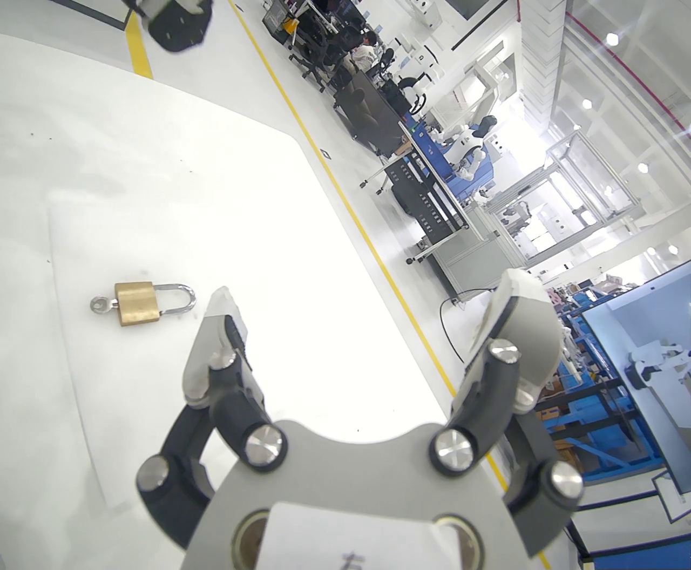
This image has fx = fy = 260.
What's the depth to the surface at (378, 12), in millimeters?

5230 mm

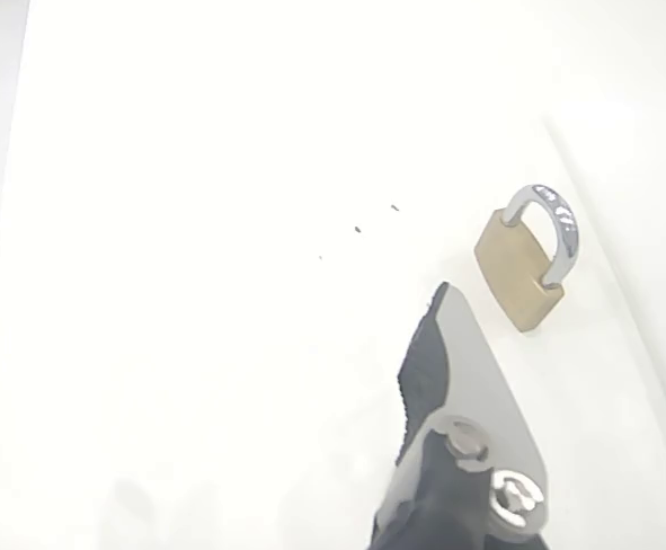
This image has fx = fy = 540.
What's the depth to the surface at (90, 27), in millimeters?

374 mm

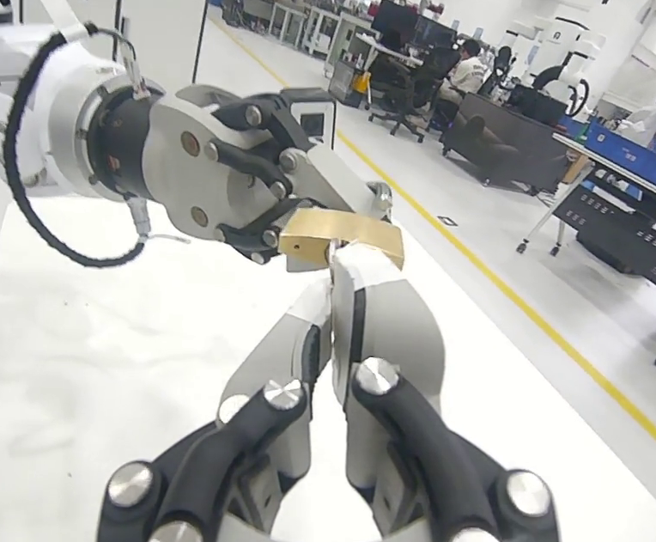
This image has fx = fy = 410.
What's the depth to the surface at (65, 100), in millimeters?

213 mm

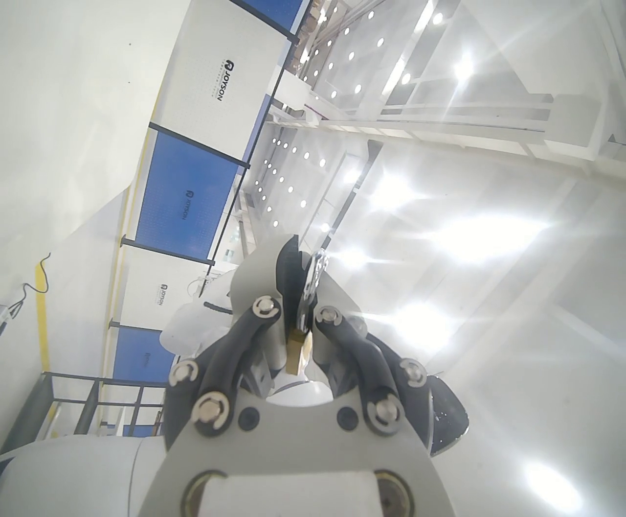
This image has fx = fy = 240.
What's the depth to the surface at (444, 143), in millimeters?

4573 mm

